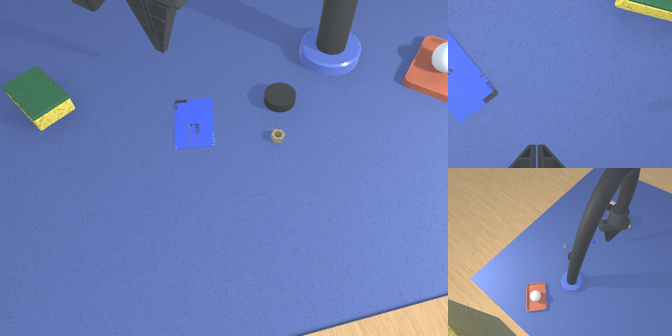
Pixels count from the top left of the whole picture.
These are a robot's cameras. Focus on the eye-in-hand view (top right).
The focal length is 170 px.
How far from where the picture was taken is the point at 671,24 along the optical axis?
0.189 m

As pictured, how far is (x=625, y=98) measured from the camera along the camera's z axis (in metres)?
0.197

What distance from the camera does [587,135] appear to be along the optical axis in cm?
19.9

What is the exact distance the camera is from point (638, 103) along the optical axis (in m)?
0.200

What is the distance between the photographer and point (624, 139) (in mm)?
207

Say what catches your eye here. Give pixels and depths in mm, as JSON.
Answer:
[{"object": "card", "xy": [450, 74], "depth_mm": 163}]

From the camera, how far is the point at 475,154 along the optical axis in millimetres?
184

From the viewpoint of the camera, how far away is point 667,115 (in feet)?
0.684

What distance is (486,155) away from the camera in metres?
0.186
